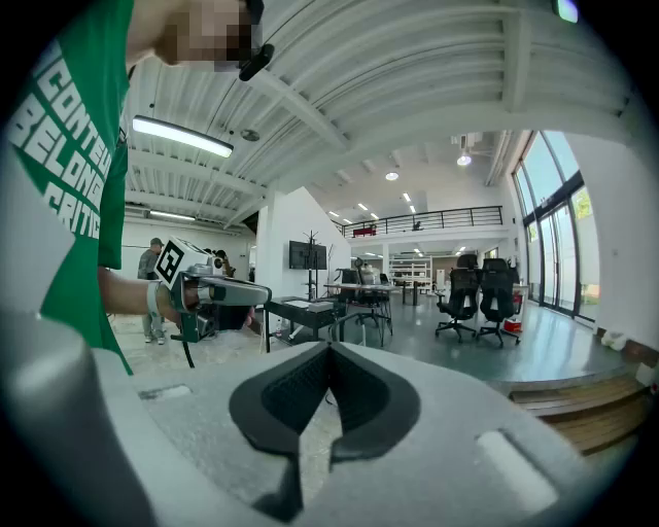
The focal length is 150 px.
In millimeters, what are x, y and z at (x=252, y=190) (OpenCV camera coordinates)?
(-1474, -1358, 2525)

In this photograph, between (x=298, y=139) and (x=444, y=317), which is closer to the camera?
(x=298, y=139)

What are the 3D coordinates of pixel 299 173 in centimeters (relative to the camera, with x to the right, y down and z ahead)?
(-49.8, -134.8, 208.0)

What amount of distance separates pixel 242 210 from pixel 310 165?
2124 millimetres

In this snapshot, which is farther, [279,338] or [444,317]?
[444,317]

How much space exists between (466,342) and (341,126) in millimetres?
3146

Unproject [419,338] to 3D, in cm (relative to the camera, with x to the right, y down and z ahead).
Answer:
(122.5, 104.2, 191.2)

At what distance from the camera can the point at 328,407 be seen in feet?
3.587

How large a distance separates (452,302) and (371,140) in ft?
7.554

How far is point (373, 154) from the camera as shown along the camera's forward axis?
1.578 metres

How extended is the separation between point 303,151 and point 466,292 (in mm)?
2976

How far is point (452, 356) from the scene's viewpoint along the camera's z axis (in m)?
1.327

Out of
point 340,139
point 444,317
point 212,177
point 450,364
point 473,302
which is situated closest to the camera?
point 450,364

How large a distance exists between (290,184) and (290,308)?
1914 mm

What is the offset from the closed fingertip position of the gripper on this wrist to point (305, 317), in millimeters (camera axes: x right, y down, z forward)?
(-256, 455, 1322)

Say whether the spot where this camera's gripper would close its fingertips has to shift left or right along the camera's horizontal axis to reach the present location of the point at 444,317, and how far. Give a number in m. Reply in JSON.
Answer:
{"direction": "right", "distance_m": 2.311}

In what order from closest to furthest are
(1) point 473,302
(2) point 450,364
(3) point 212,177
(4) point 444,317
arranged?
1. (2) point 450,364
2. (1) point 473,302
3. (3) point 212,177
4. (4) point 444,317

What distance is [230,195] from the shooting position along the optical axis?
284.6cm

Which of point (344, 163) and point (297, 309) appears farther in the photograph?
point (344, 163)

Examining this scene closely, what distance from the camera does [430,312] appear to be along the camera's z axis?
10.362 ft

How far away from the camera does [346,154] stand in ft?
5.345

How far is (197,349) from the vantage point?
166.7 centimetres

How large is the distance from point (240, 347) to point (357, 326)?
1908mm

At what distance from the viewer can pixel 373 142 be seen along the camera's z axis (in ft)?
4.629

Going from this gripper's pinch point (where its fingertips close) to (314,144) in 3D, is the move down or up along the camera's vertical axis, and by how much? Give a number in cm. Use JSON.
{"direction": "up", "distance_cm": 157.7}

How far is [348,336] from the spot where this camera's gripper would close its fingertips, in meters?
2.248

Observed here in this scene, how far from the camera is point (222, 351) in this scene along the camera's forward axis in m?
1.794
